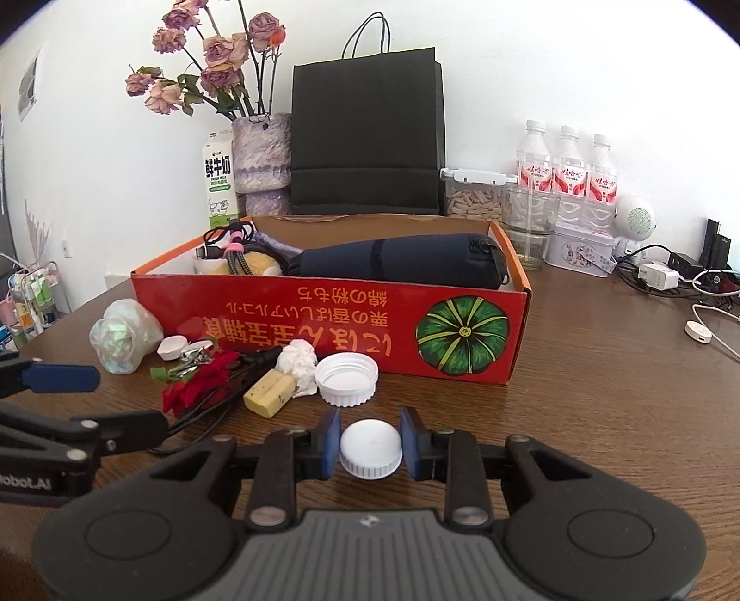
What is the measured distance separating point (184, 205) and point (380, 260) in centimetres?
82.7

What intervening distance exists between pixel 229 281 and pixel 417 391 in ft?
0.505

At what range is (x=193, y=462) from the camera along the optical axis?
7.6cm

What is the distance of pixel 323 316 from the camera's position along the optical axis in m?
0.230

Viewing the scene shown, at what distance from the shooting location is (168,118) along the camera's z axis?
0.666 m

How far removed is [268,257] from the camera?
0.313 meters

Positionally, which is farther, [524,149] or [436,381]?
[524,149]

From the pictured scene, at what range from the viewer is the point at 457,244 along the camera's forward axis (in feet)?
0.598

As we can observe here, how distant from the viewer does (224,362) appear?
0.662 ft

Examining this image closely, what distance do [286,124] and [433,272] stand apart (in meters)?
0.519

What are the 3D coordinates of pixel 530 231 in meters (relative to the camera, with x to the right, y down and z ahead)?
(0.228, -0.147, 0.442)

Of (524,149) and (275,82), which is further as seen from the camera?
(275,82)

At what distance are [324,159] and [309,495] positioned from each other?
523 mm

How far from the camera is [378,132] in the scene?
47.3cm

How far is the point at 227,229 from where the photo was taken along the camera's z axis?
0.295 meters

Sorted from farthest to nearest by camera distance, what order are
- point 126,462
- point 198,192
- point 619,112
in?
point 198,192 → point 619,112 → point 126,462

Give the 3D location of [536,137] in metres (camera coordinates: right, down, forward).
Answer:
(0.275, -0.327, 0.455)

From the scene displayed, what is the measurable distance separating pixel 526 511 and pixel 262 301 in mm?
216

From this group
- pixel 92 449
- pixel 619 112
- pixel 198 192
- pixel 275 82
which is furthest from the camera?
pixel 198 192

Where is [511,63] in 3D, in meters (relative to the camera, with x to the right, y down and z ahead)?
(0.246, -0.476, 0.427)

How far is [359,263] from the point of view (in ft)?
0.678

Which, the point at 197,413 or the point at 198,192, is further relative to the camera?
the point at 198,192

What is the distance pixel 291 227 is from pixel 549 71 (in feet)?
1.739
